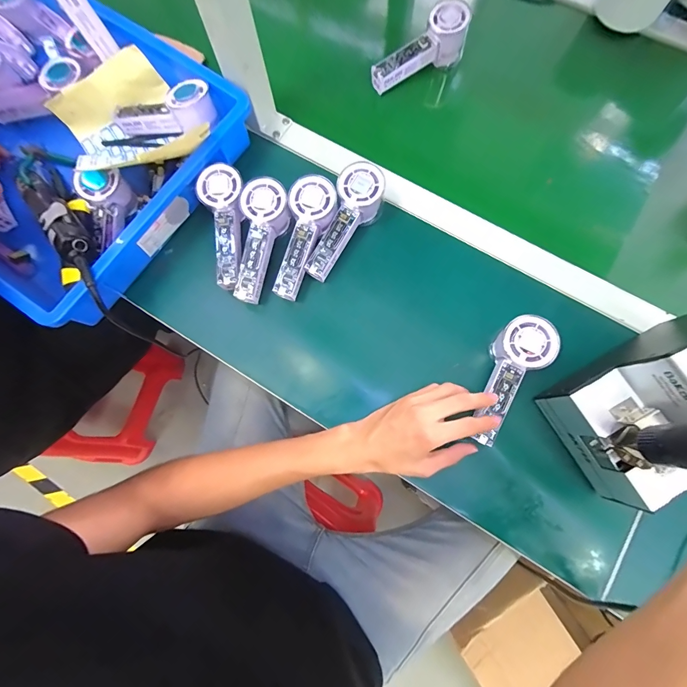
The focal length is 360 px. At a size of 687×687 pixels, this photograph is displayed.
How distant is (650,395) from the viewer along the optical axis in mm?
345

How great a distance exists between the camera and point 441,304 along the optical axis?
474mm

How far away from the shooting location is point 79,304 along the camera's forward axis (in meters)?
0.411

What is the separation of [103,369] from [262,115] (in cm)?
53.5

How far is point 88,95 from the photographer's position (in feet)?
1.627

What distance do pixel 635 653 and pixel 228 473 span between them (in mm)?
357

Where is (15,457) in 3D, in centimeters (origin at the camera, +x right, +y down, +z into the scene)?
(-59.2, 20.5, 64.6)

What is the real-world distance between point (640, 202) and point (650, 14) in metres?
0.275

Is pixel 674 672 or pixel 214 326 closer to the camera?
pixel 674 672

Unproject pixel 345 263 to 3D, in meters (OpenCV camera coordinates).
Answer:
(0.002, -0.106, 0.475)

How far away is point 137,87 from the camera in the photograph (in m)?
0.505

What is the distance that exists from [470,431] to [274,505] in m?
0.351

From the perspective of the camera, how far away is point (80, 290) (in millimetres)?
407

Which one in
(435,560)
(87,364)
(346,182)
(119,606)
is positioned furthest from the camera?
(87,364)

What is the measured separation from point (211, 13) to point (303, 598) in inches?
25.29

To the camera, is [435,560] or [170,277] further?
[435,560]

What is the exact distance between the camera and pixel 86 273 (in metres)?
0.401

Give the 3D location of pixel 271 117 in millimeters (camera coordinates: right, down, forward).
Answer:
(-105, -331, 525)

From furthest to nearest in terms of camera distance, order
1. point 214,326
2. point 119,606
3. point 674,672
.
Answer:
point 214,326 > point 119,606 > point 674,672

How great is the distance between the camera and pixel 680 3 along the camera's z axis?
0.552m

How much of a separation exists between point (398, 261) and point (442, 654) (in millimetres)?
1397

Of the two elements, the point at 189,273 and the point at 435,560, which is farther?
the point at 435,560

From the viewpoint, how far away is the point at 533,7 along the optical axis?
23.55 inches
